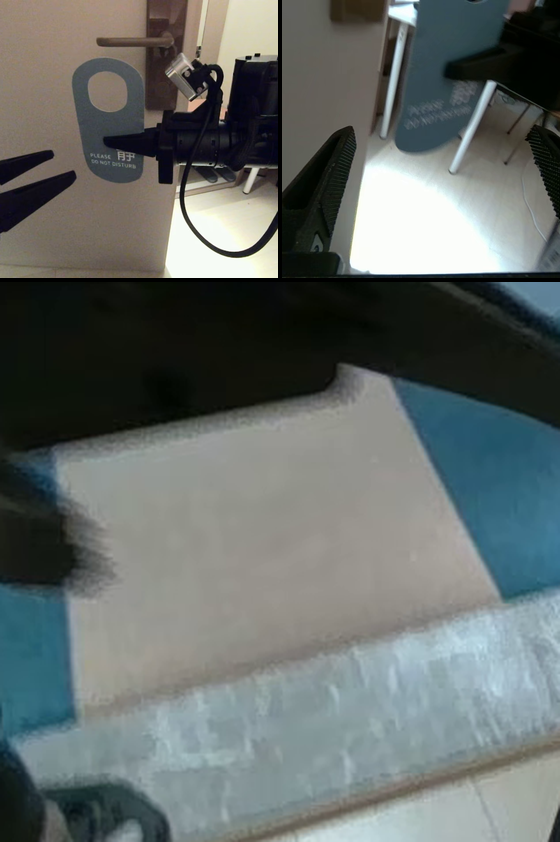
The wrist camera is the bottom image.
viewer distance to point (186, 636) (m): 1.53
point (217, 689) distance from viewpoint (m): 1.41
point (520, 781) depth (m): 1.21
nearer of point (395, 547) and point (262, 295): point (262, 295)
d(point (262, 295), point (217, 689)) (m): 1.21
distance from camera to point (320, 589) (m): 1.53
